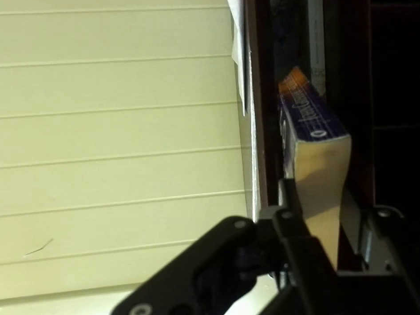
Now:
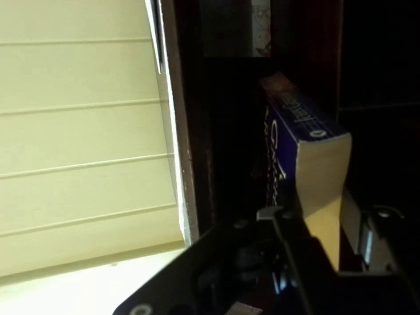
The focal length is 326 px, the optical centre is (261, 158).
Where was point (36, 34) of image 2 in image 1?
[159, 100]
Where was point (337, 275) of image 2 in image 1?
on the gripper
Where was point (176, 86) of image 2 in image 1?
[257, 109]
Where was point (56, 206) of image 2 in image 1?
[157, 229]
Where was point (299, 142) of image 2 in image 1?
moved
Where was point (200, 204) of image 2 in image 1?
[269, 192]
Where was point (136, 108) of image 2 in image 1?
[221, 153]
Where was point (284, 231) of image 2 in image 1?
on the gripper
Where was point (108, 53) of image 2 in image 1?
[205, 112]
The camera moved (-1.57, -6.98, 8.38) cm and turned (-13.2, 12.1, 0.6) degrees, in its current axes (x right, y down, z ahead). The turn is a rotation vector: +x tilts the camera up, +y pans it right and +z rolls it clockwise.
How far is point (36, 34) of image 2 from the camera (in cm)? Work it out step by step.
In image 1: (159, 100)
Lens distortion: small
With the camera's turn undone = (159, 100) rotated by (13.2, -12.1, -0.6) degrees = (64, 9)
Disparity in x = 64 - 36 = 28 px
Pixels from centre = 64 - 261 = -197 px
Depth = (focal length · move right - pixels from centre · move ahead) / disparity = (326 · (-1.57) - (-197) · 8.38) / 28 = (-511.82 - (-1650.86)) / 28 = 1139.04 / 28 = 40.7 cm
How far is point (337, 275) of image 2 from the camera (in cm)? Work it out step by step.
In image 1: it moves with the camera, so can't triangulate
Depth by eye ≈ 8.8 cm
